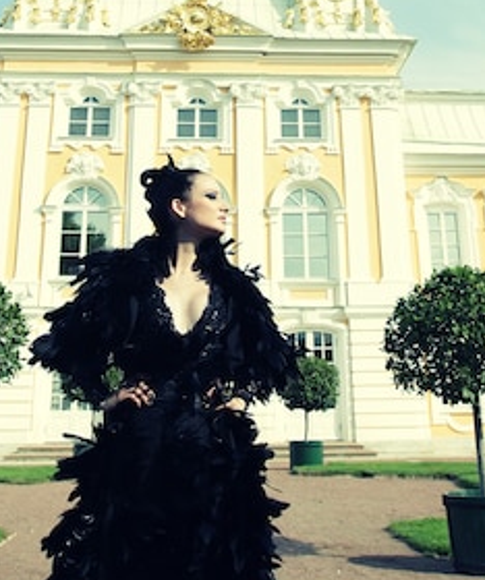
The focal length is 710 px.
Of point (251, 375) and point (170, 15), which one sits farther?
point (170, 15)

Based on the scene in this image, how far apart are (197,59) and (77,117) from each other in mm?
4311

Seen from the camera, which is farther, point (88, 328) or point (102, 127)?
point (102, 127)

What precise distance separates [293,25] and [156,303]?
2401 centimetres

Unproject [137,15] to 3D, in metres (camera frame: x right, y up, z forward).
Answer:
(-3.68, 9.55, 24.67)

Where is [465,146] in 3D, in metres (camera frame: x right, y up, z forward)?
(7.51, 4.88, 24.79)

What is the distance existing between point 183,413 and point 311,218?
2045cm

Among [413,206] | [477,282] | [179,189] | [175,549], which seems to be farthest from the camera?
[413,206]

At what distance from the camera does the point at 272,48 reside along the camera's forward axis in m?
23.3

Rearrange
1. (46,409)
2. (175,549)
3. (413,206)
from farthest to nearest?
(413,206), (46,409), (175,549)

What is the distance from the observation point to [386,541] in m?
8.50

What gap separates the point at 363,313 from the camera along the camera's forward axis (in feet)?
69.8

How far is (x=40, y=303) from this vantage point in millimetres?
20449

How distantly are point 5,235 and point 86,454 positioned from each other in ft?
66.2

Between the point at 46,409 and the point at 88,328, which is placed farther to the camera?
the point at 46,409

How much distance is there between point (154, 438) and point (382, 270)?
2015 cm

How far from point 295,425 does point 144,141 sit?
391 inches

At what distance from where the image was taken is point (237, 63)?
23145 mm

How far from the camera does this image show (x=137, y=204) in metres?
21.6

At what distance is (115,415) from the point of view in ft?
7.68

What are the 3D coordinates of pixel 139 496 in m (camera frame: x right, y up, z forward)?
(-0.33, -0.66, 2.24)

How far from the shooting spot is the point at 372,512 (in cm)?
1048

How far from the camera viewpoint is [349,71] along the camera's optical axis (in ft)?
77.4
